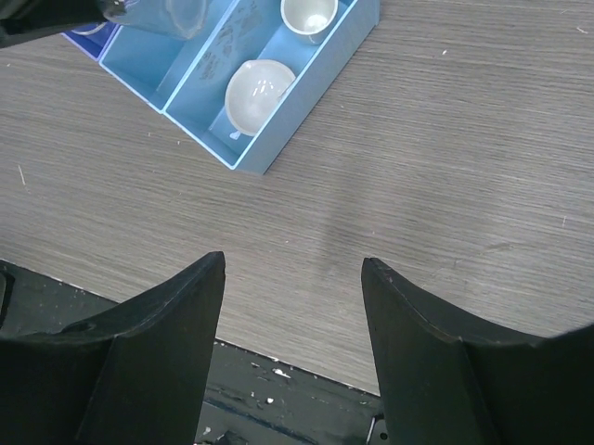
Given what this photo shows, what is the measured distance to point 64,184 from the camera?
386 millimetres

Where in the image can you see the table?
[445,185]

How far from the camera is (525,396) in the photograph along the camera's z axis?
0.049 meters

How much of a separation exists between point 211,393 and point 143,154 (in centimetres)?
24.3

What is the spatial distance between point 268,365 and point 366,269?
226mm

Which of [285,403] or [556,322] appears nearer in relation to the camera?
[556,322]

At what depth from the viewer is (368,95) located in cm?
30.7

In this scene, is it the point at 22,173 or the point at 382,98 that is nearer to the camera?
the point at 382,98

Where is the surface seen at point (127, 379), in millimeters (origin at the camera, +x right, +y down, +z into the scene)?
(-31, 29, 66)

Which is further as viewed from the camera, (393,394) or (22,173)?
(22,173)

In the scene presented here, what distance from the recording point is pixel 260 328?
0.332m

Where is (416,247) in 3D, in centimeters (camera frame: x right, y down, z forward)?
(9.7, 2.1, 29.8)

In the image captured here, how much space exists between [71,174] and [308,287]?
0.281 metres

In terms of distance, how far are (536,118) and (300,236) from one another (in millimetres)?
209

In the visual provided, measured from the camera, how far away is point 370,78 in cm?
30.6

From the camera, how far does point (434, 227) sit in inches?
11.60

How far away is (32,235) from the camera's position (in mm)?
397

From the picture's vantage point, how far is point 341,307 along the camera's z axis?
314mm
